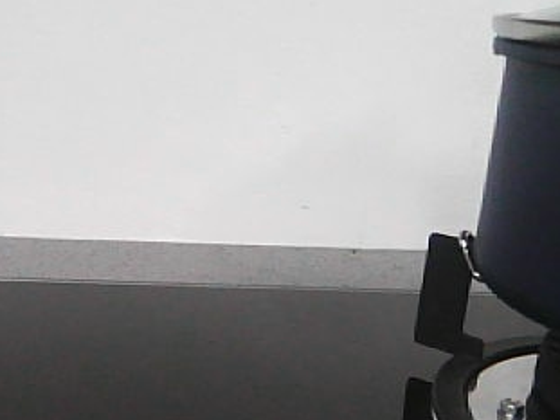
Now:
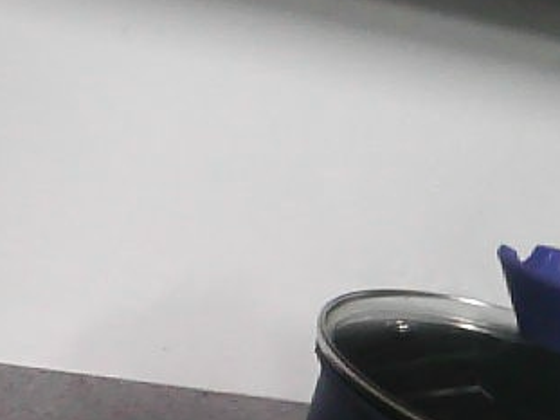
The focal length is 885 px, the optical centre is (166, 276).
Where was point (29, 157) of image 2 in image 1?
[138, 9]
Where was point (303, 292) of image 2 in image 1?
[450, 123]
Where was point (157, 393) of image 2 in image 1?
[302, 255]
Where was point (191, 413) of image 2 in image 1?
[343, 266]
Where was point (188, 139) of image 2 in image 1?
out of view
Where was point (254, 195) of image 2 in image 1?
[383, 18]
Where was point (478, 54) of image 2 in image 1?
out of view
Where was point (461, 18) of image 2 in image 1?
out of view
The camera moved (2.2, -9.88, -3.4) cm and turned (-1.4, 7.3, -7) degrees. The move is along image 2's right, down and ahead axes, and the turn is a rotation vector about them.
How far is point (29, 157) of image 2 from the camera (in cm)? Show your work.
In image 1: (138, 9)
Lens distortion: small
Corrected for the turn = (138, 9) rotated by (1.4, -7.3, 7) degrees = (59, -26)
Disparity in y = -26 − 157 = -183 px
Pixels from centre = -26 − 276 = -302 px
Depth = (focal length × move down − pixels from centre × move ahead) ÷ disparity = (885 × (-9.88) − (-302) × (-3.4)) ÷ (-183) = (-8743.8 − 1026.8) ÷ (-183) = -9770.6 ÷ (-183) = 53.4 cm
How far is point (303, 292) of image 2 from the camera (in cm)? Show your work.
In image 1: (450, 123)
Lens distortion: small
Corrected for the turn = (450, 123) rotated by (1.4, -7.3, 7) degrees = (348, 134)
Disparity in y = 134 − 292 = -158 px
Pixels from centre = 134 − 276 = -142 px
Depth = (focal length × move down − pixels from centre × move ahead) ÷ disparity = (885 × (-9.88) − (-142) × (-3.4)) ÷ (-158) = (-8743.8 − 482.8) ÷ (-158) = -9226.6 ÷ (-158) = 58.4 cm
